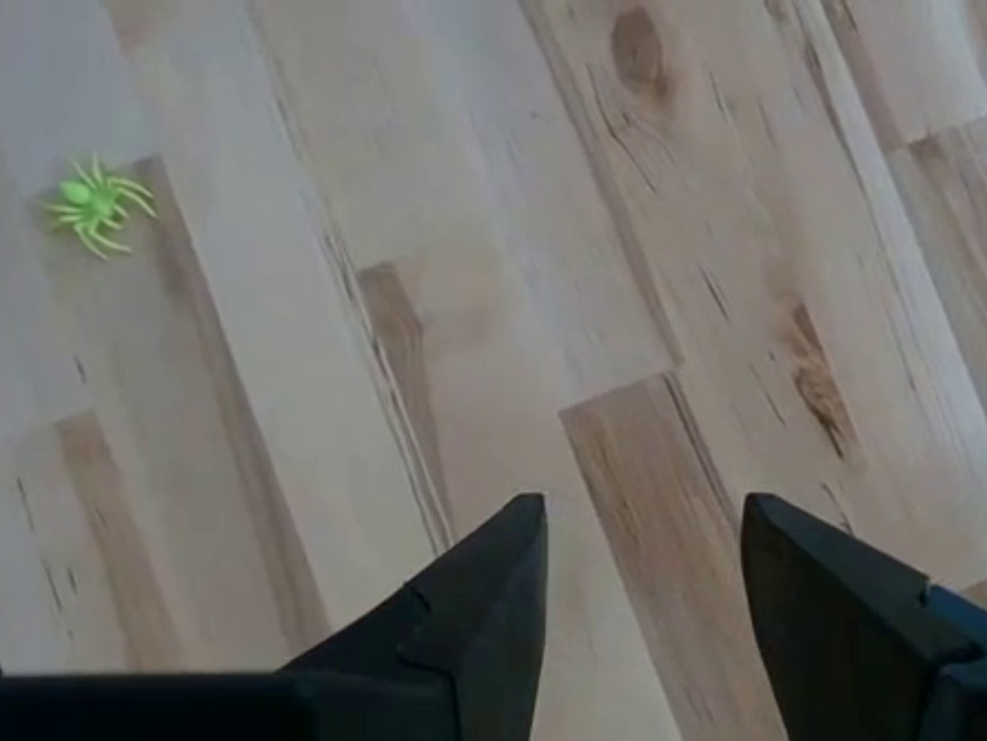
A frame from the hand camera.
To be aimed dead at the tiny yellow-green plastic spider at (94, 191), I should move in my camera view up.
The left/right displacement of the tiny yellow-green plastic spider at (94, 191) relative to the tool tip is 166mm left.
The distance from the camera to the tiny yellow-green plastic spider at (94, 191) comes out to 222mm.
